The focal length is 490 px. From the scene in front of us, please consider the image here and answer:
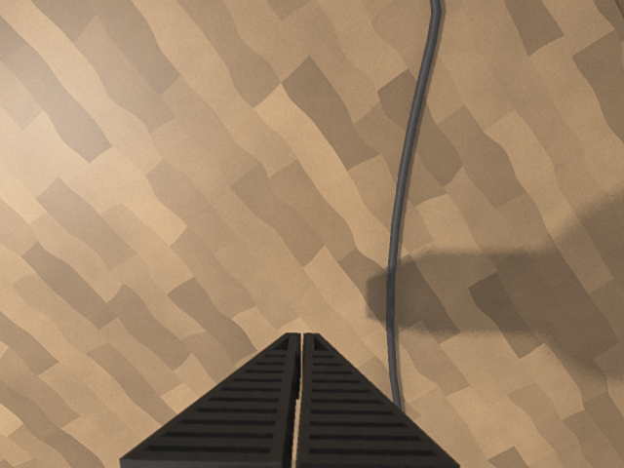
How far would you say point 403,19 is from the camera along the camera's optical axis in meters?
0.173

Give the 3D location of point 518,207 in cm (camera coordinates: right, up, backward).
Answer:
(8.3, 1.1, -19.7)

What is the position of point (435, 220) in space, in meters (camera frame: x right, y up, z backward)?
(0.050, 0.005, -0.200)

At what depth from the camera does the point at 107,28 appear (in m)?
0.175

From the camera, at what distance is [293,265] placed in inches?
8.14

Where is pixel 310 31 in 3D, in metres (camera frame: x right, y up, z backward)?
(-0.001, 0.072, -0.175)

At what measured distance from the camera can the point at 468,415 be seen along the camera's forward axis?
0.768 feet

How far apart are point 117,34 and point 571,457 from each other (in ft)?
0.906

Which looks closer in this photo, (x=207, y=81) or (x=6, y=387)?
(x=207, y=81)

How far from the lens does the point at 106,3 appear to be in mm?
172

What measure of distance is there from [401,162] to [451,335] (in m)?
0.083

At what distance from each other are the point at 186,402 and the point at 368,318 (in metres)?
0.095

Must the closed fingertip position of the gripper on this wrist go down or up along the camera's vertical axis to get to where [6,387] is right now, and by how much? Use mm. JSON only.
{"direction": "down", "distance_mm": 29}

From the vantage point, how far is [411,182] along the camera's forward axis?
19.4 cm

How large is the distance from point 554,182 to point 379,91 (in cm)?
7.8

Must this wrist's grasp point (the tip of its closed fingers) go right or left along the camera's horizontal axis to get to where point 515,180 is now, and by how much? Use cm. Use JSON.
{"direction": "right", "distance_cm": 8.3}

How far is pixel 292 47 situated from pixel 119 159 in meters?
0.079

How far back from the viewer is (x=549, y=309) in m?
0.214

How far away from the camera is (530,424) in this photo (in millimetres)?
236

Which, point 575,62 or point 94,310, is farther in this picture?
point 94,310

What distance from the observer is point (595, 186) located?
0.638 ft

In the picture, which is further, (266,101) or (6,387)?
(6,387)

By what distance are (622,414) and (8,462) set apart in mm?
300

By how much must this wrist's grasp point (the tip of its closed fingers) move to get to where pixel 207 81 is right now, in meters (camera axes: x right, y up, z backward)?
(-0.035, 0.098, -0.008)

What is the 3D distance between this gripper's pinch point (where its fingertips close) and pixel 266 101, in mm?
93
